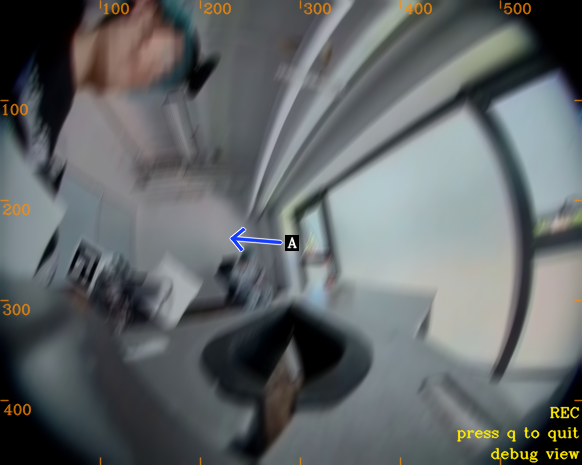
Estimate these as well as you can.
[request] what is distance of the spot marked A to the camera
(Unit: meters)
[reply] around 2.96 m
